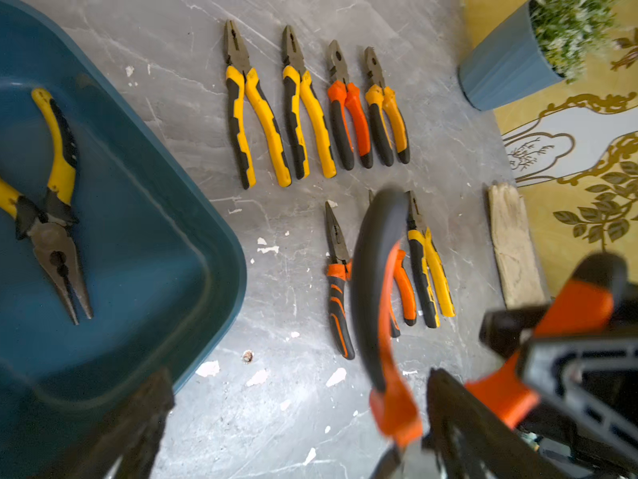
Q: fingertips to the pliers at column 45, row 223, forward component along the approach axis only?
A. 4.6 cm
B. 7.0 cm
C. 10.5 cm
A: C. 10.5 cm
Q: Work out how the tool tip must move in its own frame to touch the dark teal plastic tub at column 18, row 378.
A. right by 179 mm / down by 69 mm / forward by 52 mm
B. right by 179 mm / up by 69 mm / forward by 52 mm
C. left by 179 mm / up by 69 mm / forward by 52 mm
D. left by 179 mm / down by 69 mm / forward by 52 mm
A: D. left by 179 mm / down by 69 mm / forward by 52 mm
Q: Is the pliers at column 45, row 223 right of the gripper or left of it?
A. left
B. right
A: A. left
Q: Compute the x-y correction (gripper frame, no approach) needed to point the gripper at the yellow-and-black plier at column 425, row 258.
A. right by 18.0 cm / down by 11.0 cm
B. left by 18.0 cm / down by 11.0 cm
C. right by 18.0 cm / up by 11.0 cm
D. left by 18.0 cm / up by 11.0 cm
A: A. right by 18.0 cm / down by 11.0 cm
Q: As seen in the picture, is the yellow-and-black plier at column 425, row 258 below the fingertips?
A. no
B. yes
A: A. no
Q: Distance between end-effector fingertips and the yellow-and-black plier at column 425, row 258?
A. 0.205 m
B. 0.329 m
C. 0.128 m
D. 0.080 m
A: B. 0.329 m
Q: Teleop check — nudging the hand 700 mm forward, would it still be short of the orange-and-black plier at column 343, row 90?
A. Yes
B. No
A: B. No
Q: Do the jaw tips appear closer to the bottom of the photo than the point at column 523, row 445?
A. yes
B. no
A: B. no
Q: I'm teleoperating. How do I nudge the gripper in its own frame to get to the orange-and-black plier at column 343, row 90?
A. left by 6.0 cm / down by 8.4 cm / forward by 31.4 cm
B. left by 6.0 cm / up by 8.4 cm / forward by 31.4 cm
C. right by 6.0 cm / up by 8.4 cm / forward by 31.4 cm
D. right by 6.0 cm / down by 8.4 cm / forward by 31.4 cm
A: C. right by 6.0 cm / up by 8.4 cm / forward by 31.4 cm
